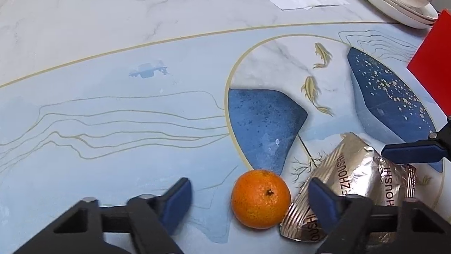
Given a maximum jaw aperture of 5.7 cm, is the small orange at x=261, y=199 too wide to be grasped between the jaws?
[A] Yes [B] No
B
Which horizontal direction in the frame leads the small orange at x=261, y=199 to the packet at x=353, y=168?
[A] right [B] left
A
